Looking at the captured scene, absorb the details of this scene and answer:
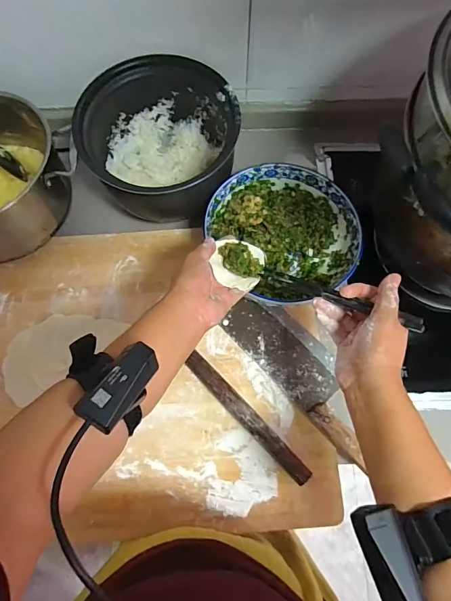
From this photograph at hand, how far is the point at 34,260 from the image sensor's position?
2.023 feet

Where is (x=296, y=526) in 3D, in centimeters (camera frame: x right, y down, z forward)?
(9.3, 29.5, 49.3)

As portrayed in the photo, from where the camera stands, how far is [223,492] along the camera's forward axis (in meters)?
0.510

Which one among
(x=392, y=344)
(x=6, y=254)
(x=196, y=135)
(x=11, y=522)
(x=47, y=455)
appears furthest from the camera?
(x=196, y=135)

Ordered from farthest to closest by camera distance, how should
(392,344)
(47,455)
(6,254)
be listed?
(6,254), (392,344), (47,455)

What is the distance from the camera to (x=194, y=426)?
536 millimetres

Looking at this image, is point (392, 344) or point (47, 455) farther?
point (392, 344)

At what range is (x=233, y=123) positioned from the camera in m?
0.529

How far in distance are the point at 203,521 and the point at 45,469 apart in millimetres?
299

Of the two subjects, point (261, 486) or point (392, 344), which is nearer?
point (392, 344)

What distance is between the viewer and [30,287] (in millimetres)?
608

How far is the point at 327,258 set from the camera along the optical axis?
1.937ft

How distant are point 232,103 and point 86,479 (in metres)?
0.508

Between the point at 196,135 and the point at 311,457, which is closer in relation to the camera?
the point at 311,457

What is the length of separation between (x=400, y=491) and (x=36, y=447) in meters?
0.300

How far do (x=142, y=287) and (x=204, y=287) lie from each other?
22.5 cm

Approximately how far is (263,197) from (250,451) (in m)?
0.376

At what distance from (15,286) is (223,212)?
0.358 m

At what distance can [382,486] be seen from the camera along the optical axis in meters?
0.340

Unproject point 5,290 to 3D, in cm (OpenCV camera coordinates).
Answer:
(-35.5, -1.7, 60.8)

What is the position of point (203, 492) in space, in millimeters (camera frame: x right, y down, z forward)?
(-30, 260, 511)

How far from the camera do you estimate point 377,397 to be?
35.1 centimetres

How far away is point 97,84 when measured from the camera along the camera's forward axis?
1.815ft
